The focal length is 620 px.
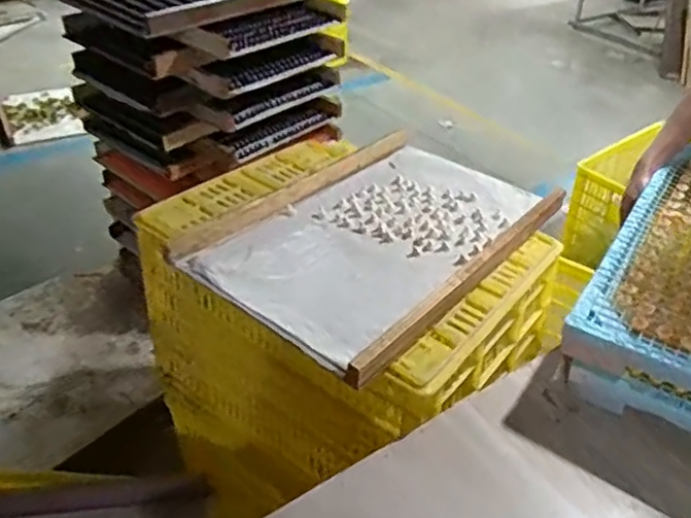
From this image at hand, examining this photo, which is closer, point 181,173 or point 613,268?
point 613,268

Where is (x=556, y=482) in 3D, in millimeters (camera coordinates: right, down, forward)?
(257, 270, 754)

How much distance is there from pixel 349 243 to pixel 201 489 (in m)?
0.475

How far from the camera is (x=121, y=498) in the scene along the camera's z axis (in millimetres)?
1110

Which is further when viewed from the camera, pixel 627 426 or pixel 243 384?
pixel 243 384

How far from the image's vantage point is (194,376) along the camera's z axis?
4.032 ft

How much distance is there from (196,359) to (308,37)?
2.537 feet

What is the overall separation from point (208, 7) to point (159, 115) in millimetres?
254

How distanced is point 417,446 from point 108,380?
1.034 meters

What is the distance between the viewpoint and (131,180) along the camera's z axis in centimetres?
160.4

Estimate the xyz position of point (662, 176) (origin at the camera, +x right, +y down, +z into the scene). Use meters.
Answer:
(0.568, -0.146, 1.041)

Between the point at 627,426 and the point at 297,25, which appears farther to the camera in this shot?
the point at 297,25

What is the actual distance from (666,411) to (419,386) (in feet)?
1.090

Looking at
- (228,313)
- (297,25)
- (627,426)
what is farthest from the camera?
(297,25)

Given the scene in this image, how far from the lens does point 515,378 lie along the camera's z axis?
90.5cm

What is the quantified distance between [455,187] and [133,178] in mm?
842

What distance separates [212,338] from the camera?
1142 millimetres

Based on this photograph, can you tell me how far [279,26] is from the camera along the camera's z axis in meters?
1.421

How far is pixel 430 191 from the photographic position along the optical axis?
1.141 metres

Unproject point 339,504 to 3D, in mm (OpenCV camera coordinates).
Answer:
(-3, 275, 743)

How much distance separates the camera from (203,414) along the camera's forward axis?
48.71 inches

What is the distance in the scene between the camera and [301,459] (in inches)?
43.85

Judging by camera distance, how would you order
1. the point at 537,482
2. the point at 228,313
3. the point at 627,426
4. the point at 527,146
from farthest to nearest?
1. the point at 527,146
2. the point at 228,313
3. the point at 627,426
4. the point at 537,482
